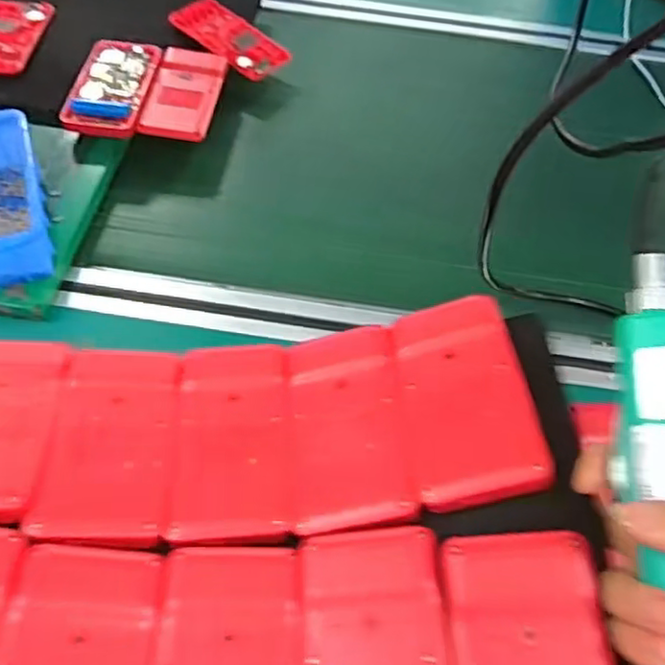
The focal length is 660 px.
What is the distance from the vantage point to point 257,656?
0.930ft

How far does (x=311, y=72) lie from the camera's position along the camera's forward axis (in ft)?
2.333

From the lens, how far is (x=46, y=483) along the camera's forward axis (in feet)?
1.060

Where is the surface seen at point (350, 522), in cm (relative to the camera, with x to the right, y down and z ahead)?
(0.9, 9.0, 31.4)

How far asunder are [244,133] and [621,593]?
1.720 ft

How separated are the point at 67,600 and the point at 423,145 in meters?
0.528

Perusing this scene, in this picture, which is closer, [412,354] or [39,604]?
[39,604]

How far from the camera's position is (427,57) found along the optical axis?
2.383 feet

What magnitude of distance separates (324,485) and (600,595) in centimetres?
13.2

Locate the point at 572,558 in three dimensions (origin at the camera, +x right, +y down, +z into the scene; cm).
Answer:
(10.2, 9.6, 28.0)

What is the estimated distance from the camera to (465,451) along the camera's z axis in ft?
1.039

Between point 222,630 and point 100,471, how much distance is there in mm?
101

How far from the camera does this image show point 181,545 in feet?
1.029

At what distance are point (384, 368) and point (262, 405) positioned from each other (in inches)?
2.75

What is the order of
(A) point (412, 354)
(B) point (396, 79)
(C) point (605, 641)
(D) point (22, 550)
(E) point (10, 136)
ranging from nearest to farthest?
(C) point (605, 641) < (D) point (22, 550) < (A) point (412, 354) < (E) point (10, 136) < (B) point (396, 79)

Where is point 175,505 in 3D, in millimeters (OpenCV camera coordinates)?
(-77, 85, 328)

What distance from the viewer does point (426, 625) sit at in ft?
0.909

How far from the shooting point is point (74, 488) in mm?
325

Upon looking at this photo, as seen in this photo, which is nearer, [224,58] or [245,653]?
[245,653]

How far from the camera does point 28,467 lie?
1.070 feet

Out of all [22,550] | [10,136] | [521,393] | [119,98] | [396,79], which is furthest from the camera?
[396,79]

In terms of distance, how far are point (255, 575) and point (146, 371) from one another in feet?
0.454
